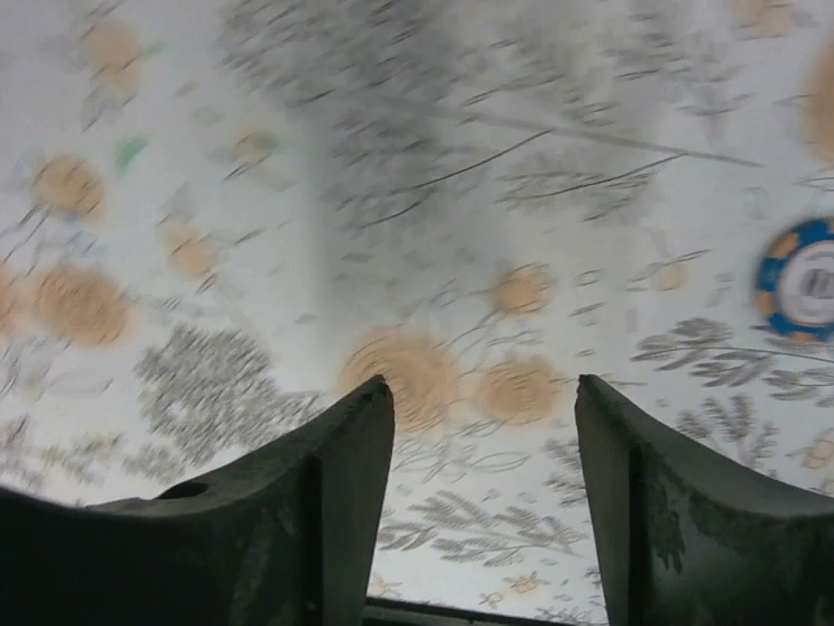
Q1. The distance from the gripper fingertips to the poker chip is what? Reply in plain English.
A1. Measured from the fingertips, the poker chip is 0.12 metres away.

